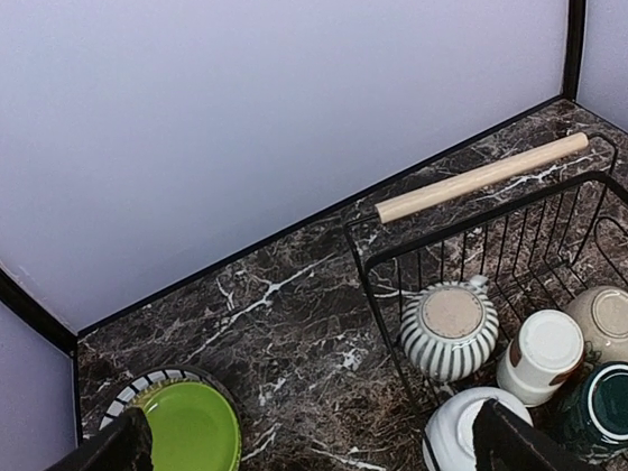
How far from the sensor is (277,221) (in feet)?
2.083

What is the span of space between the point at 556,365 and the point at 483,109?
54.9cm

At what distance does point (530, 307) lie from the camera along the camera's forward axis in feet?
1.402

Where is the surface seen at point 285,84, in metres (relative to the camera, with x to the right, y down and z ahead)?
(-0.038, -0.204, 0.495)

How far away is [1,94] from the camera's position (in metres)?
0.334

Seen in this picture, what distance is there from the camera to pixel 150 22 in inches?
14.71

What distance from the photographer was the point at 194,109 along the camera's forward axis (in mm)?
463

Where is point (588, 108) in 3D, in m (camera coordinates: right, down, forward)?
(0.656, -0.298, 0.722)

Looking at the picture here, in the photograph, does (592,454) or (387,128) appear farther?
(387,128)

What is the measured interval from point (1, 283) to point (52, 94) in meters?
0.305

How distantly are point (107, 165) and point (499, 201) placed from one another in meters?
0.577

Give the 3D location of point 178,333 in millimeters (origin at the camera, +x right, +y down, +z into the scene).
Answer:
(-197, 144, 528)

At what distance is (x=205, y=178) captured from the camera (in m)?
0.532

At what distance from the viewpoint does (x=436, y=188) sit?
32.4 cm

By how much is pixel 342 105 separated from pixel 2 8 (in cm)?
48.1

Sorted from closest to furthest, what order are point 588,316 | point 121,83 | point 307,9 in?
point 588,316, point 121,83, point 307,9

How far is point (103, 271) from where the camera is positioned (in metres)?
0.550

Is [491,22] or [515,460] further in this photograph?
[491,22]

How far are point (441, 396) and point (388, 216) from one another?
0.717 feet

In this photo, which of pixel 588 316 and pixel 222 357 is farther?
pixel 222 357

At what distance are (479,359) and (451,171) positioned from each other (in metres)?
0.390

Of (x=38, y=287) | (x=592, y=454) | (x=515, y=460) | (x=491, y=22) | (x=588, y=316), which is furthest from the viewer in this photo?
(x=491, y=22)

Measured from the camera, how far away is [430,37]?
0.534 meters
